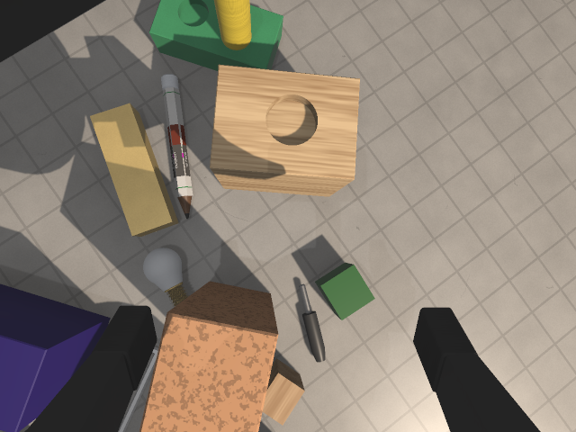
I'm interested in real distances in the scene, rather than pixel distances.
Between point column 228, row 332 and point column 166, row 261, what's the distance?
~3.8 inches
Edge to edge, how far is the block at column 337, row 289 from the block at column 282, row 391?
~1.7 inches
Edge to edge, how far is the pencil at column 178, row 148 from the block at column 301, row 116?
~0.7 inches
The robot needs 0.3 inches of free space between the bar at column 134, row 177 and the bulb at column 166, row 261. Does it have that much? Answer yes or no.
Yes
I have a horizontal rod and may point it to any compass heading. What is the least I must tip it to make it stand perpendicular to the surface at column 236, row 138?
~90 degrees
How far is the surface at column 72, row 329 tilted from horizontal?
~90 degrees
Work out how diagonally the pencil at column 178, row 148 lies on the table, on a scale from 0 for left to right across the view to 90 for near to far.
~82 degrees
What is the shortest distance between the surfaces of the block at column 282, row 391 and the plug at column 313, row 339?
~0.5 inches
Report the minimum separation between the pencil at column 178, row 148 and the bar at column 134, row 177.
~0.2 inches
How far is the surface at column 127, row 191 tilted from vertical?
~90 degrees
